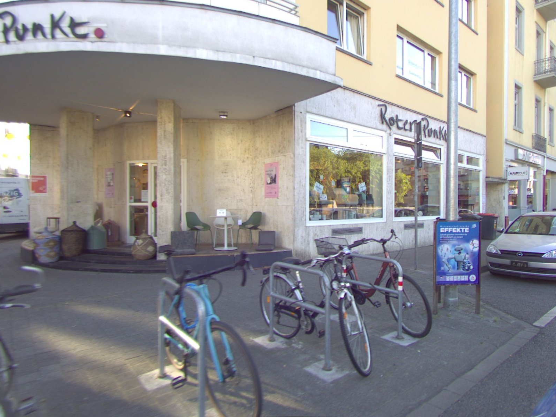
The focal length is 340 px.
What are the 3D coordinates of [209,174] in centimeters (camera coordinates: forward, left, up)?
(916, 179, 85)

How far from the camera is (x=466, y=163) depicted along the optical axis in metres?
13.3

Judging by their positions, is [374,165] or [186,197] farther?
[374,165]

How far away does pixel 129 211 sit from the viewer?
39.6ft

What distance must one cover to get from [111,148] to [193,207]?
3218 millimetres

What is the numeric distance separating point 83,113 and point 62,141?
0.80 metres

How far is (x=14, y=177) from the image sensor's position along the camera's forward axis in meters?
14.6

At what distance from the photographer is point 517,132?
56.0 ft

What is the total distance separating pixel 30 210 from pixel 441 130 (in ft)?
43.9

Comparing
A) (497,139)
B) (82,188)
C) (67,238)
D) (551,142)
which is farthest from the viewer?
(551,142)

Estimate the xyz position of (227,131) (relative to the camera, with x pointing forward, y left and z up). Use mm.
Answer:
(9167, 1327, 1965)

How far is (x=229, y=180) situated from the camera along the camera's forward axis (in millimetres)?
9208

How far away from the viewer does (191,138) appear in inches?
358

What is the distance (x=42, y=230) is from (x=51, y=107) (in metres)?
3.05

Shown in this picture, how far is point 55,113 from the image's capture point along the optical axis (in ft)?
29.6

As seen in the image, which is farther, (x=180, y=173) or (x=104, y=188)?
(x=104, y=188)

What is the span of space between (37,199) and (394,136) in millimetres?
10620

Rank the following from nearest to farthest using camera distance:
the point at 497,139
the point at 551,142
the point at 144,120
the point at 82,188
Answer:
the point at 82,188 < the point at 144,120 < the point at 497,139 < the point at 551,142

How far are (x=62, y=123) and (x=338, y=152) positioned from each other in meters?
11.8

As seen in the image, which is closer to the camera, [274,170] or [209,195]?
[274,170]

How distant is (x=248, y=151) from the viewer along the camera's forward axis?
9.20 m

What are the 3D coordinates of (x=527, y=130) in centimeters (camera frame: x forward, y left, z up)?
(1802, -1350, 407)

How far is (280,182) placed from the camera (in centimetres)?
822
